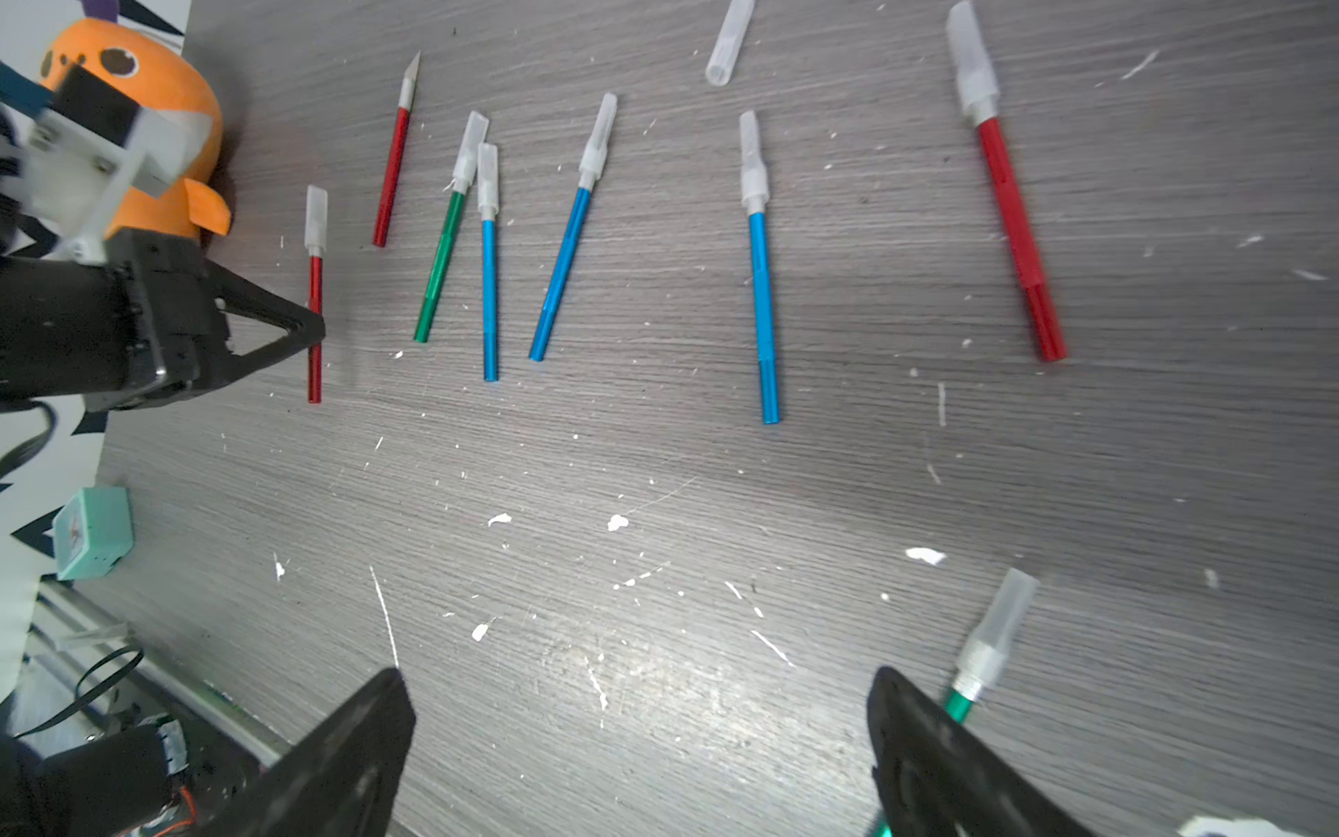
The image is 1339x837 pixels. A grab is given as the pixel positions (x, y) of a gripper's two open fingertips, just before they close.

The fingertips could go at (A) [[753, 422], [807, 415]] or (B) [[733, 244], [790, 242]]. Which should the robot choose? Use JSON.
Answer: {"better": "B", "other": "slips"}

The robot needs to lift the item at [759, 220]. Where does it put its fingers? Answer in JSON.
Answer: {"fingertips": [[732, 272], [795, 259]]}

